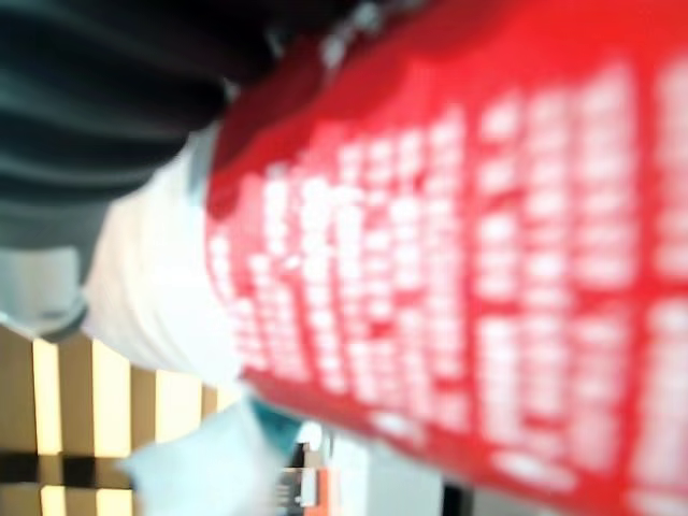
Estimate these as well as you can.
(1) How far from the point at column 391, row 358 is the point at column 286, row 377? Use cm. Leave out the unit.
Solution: 2.3
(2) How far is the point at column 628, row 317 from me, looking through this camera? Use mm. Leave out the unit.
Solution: 45
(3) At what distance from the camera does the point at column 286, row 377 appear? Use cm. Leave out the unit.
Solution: 7.1
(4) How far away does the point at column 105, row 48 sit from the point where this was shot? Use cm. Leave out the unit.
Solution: 4.7
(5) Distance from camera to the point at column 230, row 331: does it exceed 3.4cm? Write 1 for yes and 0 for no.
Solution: 1
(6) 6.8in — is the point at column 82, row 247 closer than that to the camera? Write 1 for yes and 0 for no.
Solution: 1
